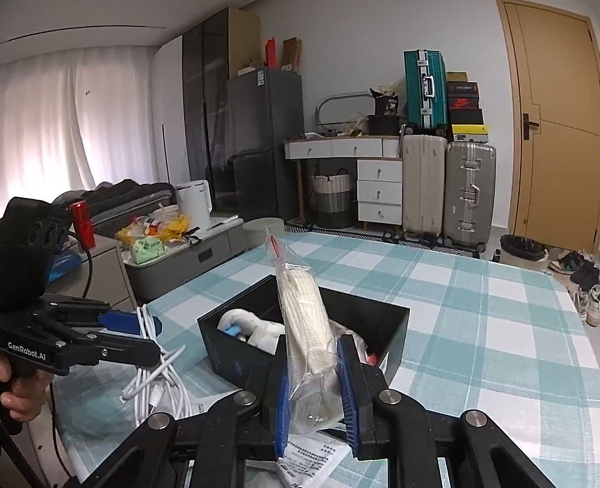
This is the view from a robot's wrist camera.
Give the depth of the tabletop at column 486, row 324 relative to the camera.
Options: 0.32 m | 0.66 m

0.32 m

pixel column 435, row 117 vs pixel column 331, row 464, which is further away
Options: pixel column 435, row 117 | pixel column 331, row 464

pixel column 435, row 117

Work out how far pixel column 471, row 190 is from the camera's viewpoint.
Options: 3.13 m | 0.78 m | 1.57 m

1.57 m

